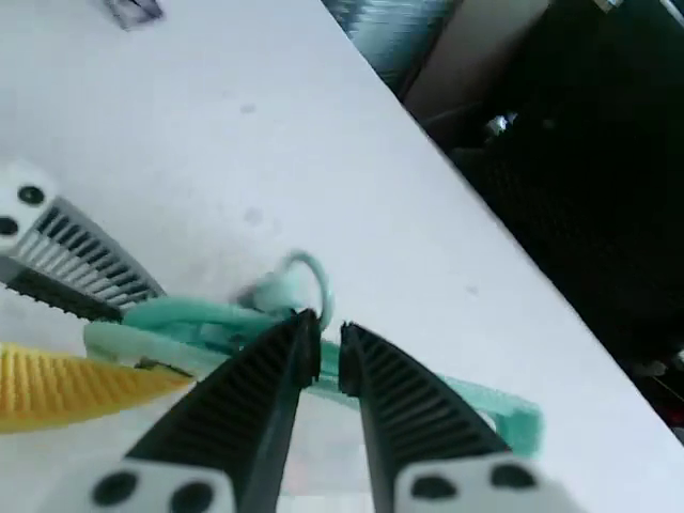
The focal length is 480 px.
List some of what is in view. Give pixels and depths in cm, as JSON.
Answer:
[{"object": "zip", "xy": [203, 321], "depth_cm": 14.8}]

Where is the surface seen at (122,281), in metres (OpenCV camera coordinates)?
(-0.074, 0.008, 0.156)

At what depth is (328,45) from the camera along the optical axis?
49.8 centimetres

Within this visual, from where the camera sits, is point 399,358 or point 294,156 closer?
point 399,358

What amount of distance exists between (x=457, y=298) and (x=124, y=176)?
28.7cm

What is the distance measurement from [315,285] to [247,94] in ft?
0.607

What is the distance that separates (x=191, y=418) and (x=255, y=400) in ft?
0.043

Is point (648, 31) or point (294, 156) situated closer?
point (294, 156)

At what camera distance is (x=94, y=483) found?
7.4cm

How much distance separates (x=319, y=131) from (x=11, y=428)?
35.6 cm

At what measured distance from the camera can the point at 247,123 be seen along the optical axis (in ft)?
1.349

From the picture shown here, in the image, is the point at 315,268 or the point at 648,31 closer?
the point at 315,268

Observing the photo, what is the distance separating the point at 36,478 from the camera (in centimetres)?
25.1

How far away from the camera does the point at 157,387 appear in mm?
159

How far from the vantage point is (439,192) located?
18.85 inches

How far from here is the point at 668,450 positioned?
1.535 ft

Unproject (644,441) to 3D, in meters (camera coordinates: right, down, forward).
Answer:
(0.278, 0.177, 0.460)

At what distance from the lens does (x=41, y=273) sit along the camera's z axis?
14.0cm
